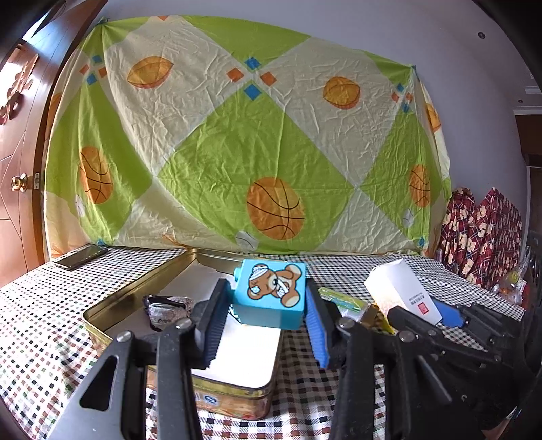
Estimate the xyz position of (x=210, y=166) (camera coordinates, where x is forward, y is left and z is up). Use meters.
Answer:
(0.469, 0.131, 0.156)

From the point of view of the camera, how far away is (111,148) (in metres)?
0.407

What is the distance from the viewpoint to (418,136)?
552mm

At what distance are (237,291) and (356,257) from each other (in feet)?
1.801

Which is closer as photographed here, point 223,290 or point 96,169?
point 223,290

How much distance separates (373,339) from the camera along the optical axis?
0.221ft

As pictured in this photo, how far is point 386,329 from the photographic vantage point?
0.781ft

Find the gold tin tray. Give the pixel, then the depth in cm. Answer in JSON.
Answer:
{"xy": [112, 298], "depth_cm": 18.6}

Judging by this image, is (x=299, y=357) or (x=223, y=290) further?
(x=299, y=357)

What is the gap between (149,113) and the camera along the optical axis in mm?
405

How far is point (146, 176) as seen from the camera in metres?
0.459

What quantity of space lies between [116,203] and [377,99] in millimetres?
851

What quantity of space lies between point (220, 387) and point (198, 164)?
18.09 inches

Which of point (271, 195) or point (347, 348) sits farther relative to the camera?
point (271, 195)

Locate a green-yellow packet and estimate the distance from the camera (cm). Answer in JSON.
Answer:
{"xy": [342, 299], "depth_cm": 25.3}

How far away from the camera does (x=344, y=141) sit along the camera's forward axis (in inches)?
20.23

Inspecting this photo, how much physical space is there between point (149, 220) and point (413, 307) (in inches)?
21.96

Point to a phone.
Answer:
[81, 257]

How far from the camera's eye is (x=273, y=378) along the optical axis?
12.1 cm

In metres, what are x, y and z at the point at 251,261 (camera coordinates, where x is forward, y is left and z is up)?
(0.123, 0.008, -0.018)
